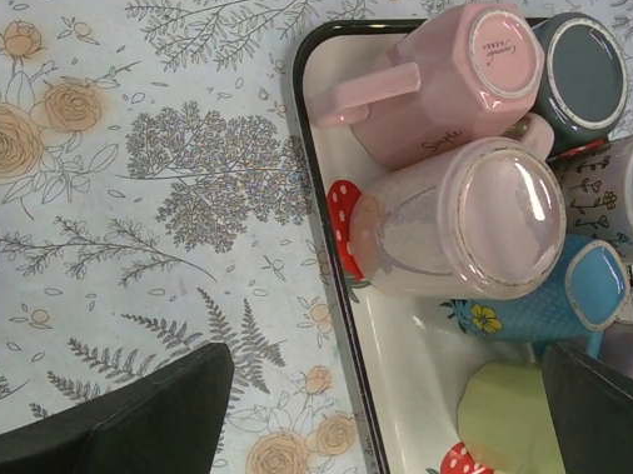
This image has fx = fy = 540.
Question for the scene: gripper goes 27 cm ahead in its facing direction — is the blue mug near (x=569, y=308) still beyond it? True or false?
False
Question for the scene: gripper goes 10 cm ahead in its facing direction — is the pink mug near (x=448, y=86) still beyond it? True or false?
True
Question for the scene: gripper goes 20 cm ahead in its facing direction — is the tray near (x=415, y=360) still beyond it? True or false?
False
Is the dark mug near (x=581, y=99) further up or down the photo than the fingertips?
Up
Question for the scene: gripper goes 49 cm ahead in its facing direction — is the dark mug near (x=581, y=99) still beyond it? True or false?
False
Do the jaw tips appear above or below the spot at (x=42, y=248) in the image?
Below
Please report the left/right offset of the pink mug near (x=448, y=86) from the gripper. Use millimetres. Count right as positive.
28
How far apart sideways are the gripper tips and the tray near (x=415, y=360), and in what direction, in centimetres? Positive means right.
1.5
